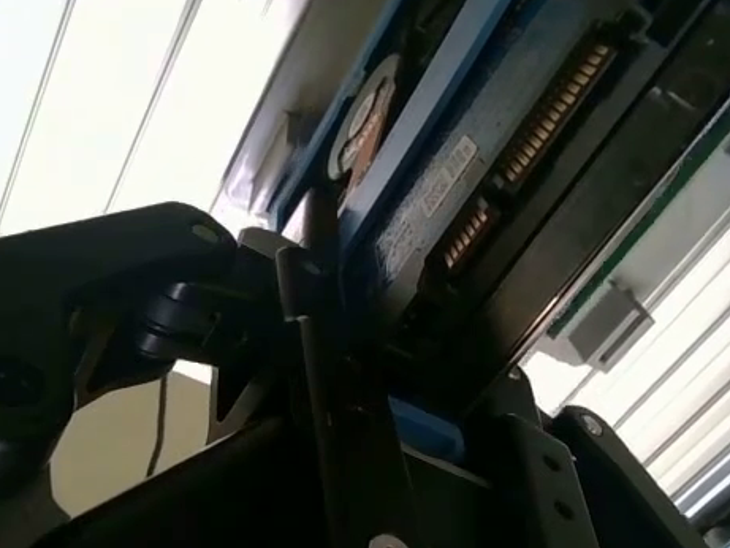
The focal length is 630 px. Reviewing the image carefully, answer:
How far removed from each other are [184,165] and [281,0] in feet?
0.259

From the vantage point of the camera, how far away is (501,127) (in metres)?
0.110

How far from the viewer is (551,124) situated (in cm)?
10.3

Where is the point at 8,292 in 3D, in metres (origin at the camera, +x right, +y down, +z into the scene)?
(-0.046, 0.002, 0.080)

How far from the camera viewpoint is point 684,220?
0.290 m

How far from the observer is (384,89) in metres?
0.174

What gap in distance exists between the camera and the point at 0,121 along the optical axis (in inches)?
9.93

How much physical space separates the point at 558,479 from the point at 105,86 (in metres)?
0.228

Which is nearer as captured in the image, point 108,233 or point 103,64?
point 108,233

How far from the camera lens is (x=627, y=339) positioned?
29.6 centimetres

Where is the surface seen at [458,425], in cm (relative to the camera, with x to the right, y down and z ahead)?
(1.7, 2.8, 11.6)

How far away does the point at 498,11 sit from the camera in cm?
12.4

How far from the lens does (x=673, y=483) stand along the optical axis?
394 millimetres

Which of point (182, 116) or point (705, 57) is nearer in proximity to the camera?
point (705, 57)

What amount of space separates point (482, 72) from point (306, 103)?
143 millimetres

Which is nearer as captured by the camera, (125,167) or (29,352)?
(29,352)

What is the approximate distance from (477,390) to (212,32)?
0.621ft

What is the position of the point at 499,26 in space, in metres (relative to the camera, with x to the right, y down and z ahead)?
(0.026, -0.049, 0.125)

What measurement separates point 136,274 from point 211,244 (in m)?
0.017

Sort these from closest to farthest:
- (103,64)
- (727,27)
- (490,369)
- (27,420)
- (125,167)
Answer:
1. (27,420)
2. (727,27)
3. (490,369)
4. (103,64)
5. (125,167)

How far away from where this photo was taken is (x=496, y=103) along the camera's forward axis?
115mm

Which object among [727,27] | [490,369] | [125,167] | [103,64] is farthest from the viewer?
[125,167]

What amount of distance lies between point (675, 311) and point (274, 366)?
28.1 centimetres
